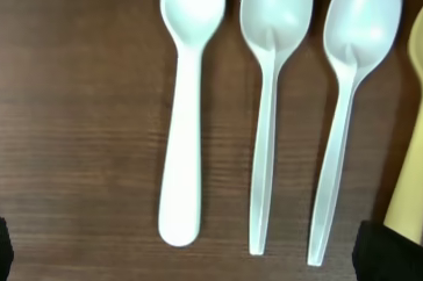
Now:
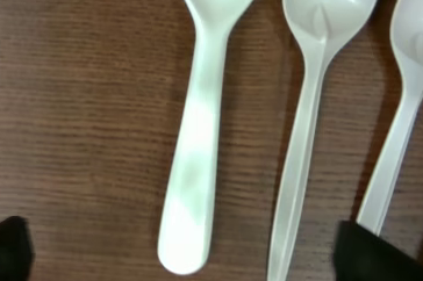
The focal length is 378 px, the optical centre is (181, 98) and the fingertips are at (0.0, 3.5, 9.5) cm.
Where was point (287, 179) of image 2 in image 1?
[257, 163]
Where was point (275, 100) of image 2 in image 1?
[243, 100]
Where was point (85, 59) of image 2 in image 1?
[95, 78]
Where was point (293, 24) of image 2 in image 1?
[250, 42]
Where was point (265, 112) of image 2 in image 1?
[236, 110]
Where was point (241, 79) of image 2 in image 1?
[215, 86]
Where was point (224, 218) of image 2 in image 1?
[210, 199]
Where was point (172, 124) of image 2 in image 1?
[164, 126]
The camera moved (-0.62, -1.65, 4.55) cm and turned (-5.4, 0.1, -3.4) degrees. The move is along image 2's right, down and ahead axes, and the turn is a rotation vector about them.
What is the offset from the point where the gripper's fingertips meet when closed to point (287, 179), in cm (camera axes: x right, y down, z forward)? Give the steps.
Same point in image 1: (257, 163)
Lens distortion: small
Without the rotation = (257, 163) rotated by (5.4, -0.1, 3.4) degrees = (253, 131)
Shift in y = 131 - 179 = -48 px
Pixels from centre = 131 - 98 = 33 px
Depth = (focal length · move down - pixels from centre · move ahead) / shift = (378 · (-1.65) - 33 · 4.55) / (-48) = (-623.7 - 150.15) / (-48) = -773.85 / (-48) = 16.1 cm
Right of the camera = (x - centre x) · depth / focal length = (287 - 181) · 16.1 / 378 = 4.5 cm
Down from the camera = (y - centre y) · depth / focal length = (179 - 98) · 16.1 / 378 = 3.5 cm
Offset = (right, down, depth) - fingertips = (4.5, 3.5, 16.1) - (0.0, 3.5, 9.5) = (4.5, 0.0, 6.6) cm
If I closed now, would that point be between the fingertips? no
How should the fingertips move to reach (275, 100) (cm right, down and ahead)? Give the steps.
Same point in image 1: (243, 100)
Lens distortion: small
Without the rotation = (243, 100) rotated by (5.4, -0.1, 3.4) degrees = (243, 68)
Shift in x = 243 - 275 = -32 px
Pixels from centre = 243 - 181 = 62 px
Depth = (focal length · move right - pixels from centre · move ahead) / shift = (378 · (-0.62) - 62 · 4.55) / (-32) = (-234.36 - 282.1) / (-32) = -516.46 / (-32) = 16.1 cm
Right of the camera = (x - centre x) · depth / focal length = (275 - 181) · 16.1 / 378 = 4.0 cm
Down from the camera = (y - centre y) · depth / focal length = (100 - 98) · 16.1 / 378 = 0.1 cm
Offset = (right, down, depth) - fingertips = (4.0, 0.1, 16.1) - (0.0, 3.5, 9.5) = (4.0, -3.4, 6.6) cm
If I closed now, would that point be between the fingertips? no
